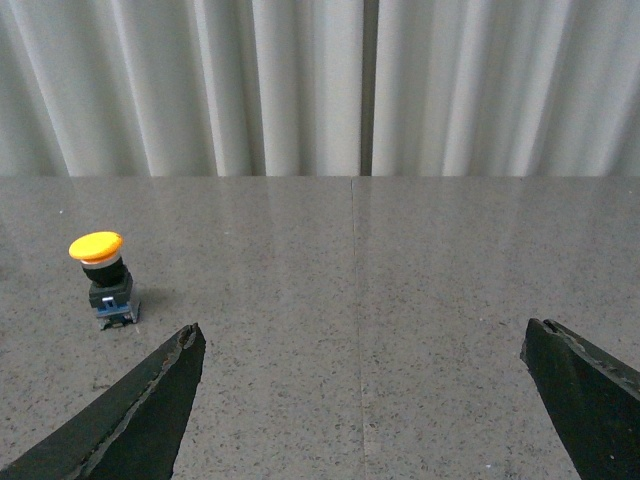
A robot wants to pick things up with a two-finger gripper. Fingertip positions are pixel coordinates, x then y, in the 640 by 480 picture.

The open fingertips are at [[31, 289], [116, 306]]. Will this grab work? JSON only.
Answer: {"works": false, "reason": "slips"}

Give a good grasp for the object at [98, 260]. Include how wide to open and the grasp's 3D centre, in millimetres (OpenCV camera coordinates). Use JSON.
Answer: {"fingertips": [[64, 286], [143, 263]], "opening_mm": 60, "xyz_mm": [-179, 25, 329]}

